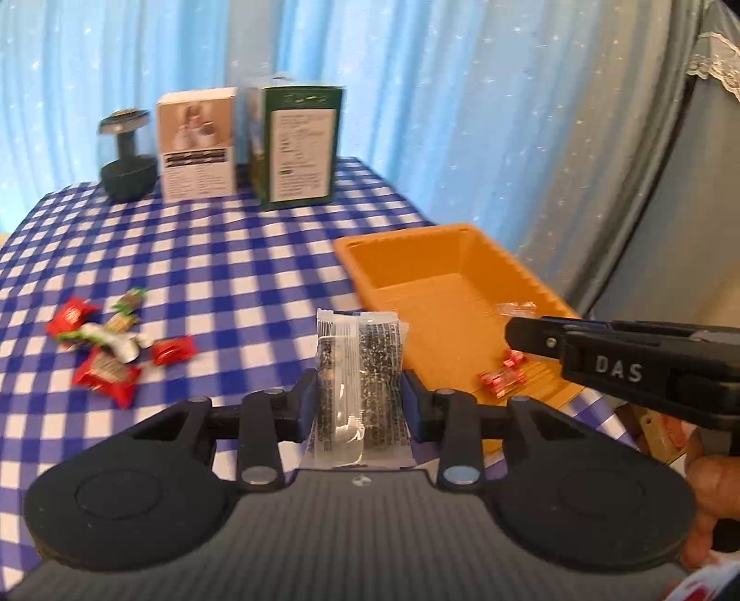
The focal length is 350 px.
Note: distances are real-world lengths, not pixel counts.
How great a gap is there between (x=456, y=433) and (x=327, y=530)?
4.2 cm

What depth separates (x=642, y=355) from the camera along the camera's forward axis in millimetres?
76

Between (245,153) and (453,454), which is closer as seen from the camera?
(453,454)

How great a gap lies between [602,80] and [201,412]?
1243 millimetres

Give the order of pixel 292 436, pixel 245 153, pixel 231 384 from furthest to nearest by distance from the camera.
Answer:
pixel 245 153 → pixel 231 384 → pixel 292 436

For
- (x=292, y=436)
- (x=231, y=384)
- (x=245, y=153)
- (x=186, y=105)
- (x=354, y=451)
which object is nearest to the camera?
(x=292, y=436)

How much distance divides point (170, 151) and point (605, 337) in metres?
0.616

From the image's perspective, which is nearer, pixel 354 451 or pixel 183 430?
pixel 183 430

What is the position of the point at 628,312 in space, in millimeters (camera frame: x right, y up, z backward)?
(929, -70, -931)

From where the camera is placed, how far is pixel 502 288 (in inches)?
16.29

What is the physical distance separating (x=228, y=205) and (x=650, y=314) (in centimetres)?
126.4

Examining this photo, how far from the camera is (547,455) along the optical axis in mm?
61

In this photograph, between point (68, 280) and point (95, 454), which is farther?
point (68, 280)

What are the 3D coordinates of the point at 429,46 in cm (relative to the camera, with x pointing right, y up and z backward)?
(17.1, 60.4, -68.1)

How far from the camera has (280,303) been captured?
38.8 cm

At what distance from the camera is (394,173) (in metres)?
0.921

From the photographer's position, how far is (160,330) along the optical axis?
1.074 ft

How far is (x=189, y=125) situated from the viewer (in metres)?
0.471

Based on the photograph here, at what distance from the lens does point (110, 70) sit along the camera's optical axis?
1.834 ft

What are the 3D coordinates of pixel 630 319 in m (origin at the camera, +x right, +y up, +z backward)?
(0.935, -0.093, -0.928)

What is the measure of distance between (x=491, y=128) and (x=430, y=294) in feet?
2.068

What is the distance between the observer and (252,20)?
1.711 feet

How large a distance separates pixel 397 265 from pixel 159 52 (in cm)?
77.0
